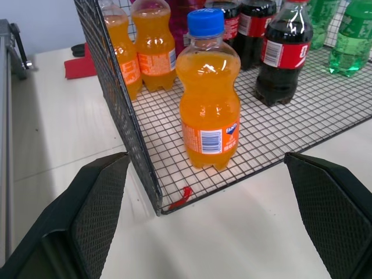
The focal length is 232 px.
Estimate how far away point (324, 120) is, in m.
0.324
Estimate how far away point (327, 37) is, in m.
0.478
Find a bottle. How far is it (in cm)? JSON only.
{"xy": [208, 99], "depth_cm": 21.7}
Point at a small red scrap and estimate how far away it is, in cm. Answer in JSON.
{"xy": [186, 192], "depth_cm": 24.7}
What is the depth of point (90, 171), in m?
0.074
